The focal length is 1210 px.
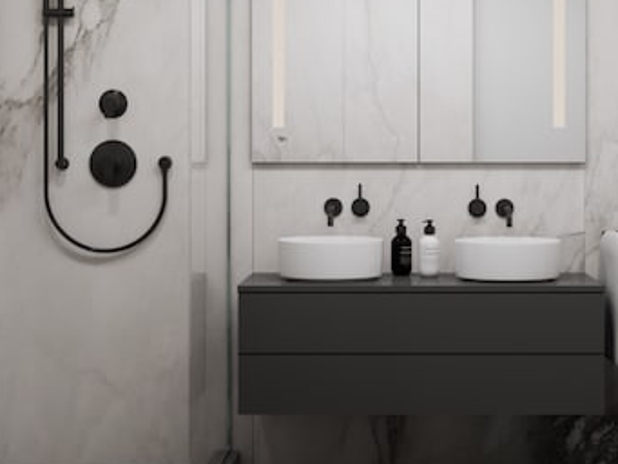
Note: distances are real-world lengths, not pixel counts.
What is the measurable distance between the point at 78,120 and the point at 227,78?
0.67 metres

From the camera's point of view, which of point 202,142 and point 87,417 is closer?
point 202,142

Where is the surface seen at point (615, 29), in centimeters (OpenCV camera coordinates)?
(108, -71, 418)

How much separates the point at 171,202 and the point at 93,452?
93cm

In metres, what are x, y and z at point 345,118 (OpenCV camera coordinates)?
(0.13, -0.40, 4.25)

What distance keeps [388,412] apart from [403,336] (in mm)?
243

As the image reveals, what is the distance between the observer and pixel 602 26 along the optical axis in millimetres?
4187

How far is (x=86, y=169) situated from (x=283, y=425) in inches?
45.1

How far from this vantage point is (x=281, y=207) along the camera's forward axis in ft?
14.1

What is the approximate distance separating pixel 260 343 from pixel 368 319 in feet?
1.15

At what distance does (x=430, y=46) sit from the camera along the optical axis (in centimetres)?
421

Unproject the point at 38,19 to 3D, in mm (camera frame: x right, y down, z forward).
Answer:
(-955, -756, 4326)

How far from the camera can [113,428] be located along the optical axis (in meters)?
4.42

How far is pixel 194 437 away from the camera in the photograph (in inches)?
145

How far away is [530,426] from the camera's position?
428 centimetres

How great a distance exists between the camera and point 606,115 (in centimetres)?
420

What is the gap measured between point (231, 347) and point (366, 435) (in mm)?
600

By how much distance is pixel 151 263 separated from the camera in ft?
14.3

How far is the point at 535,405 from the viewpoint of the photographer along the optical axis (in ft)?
12.5
